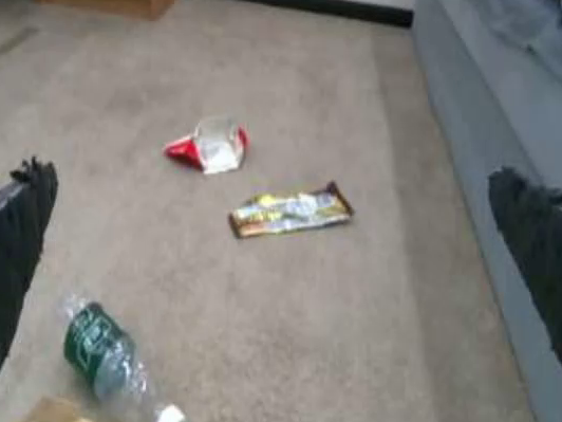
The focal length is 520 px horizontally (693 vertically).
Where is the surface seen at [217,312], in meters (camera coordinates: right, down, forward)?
(-0.088, 0.102, 0.688)

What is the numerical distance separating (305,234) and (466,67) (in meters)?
0.446

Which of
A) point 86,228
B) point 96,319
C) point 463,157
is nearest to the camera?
point 96,319

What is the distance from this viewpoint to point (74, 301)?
0.651 meters

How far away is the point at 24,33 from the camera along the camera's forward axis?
1.340m

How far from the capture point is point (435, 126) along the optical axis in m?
1.229

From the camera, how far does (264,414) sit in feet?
1.923

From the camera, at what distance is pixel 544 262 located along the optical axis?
0.107 m

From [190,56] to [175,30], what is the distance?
0.188m

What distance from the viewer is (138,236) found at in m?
0.776

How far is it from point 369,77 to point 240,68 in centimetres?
35.1

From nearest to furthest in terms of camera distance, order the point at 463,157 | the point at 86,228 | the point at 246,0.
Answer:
the point at 86,228 < the point at 463,157 < the point at 246,0

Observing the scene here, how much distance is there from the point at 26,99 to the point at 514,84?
930 mm

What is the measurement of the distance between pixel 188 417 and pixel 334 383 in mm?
180

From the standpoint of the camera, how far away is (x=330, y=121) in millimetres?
1179

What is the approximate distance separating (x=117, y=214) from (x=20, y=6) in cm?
99.6

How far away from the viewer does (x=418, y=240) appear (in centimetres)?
88.4

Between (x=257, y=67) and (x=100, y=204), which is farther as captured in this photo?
(x=257, y=67)

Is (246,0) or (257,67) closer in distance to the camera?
(257,67)

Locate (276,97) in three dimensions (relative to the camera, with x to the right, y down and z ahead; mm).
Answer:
(-16, -206, 1239)

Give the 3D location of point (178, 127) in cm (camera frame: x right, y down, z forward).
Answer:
(-22.0, -13.2, 106.2)

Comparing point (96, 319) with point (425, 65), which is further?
point (425, 65)

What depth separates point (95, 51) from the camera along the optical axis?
1306mm
